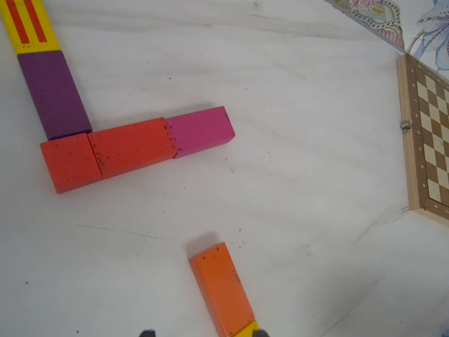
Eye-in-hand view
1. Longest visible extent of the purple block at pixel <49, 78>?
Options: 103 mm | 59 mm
59 mm
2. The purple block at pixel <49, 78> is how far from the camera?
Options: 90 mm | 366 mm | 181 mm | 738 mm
181 mm
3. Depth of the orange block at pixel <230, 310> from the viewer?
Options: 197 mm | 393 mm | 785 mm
197 mm
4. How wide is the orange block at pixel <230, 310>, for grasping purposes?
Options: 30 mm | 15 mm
30 mm
